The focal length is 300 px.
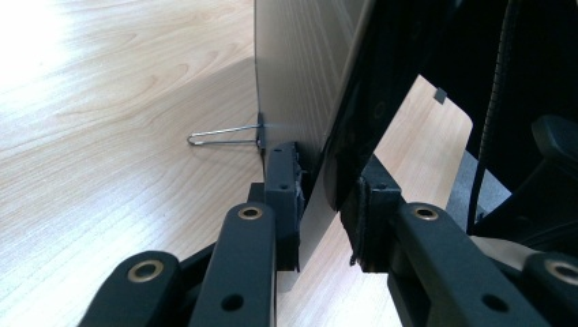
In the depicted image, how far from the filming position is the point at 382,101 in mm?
62

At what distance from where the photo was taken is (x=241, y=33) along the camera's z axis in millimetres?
410

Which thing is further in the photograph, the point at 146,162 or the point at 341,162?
the point at 146,162

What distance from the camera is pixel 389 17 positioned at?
0.164 ft

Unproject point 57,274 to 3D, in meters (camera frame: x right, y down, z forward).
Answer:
(-0.153, 0.073, 0.194)

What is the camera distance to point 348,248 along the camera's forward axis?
0.30 meters

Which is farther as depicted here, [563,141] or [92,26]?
[563,141]

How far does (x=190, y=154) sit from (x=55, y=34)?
18.1 centimetres

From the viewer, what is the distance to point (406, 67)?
0.183 ft

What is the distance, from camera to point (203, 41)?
37.0cm

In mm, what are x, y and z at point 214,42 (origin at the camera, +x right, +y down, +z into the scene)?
(-95, -155, 377)

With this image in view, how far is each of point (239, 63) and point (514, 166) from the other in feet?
4.55

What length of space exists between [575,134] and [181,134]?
1.586 feet

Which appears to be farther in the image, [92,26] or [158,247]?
[92,26]

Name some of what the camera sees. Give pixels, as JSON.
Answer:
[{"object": "thin panel", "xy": [300, 75]}, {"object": "wire stand", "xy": [221, 138]}]

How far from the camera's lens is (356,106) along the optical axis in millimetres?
64

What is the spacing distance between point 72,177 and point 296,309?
0.21m

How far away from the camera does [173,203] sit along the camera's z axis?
0.818 feet
